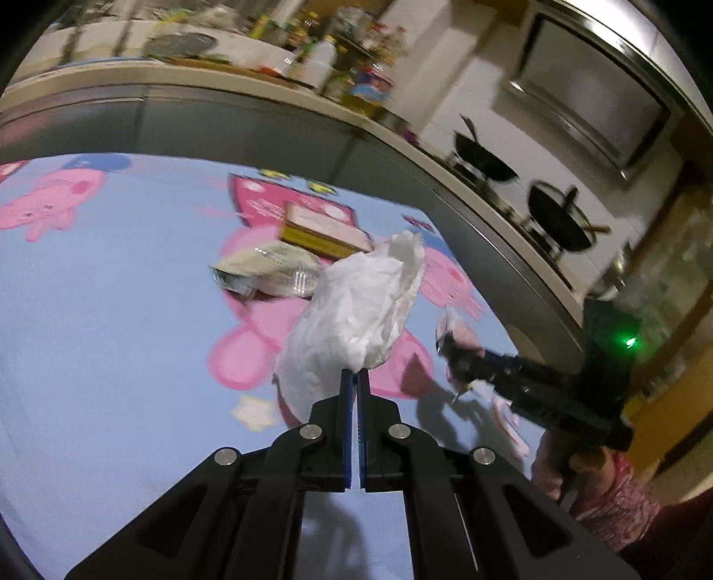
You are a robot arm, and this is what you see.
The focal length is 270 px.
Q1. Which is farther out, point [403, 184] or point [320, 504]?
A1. Point [403, 184], by depth.

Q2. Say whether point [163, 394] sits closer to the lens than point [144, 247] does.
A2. yes

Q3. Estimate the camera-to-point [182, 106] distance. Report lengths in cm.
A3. Somewhere near 41.0 centimeters.

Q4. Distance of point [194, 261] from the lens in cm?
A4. Close to 22.0 centimeters.

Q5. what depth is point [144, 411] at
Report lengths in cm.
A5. About 12.7 centimeters from the camera.

